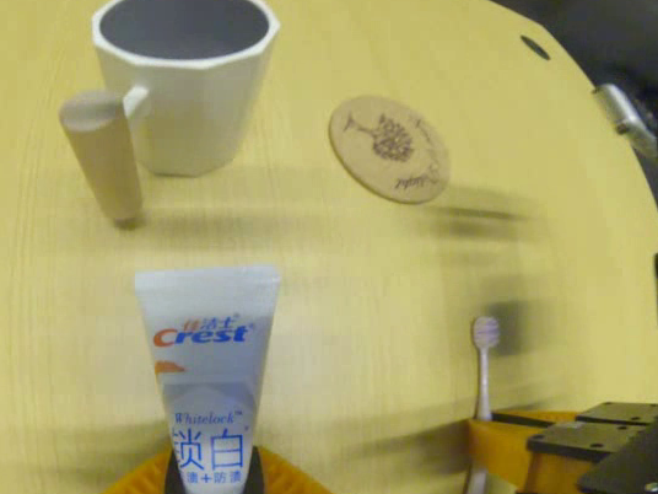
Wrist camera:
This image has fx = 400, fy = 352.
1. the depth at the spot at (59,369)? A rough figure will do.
16cm
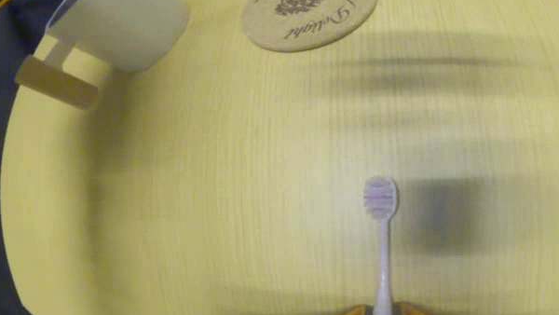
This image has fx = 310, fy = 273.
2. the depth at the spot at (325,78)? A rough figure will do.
16cm
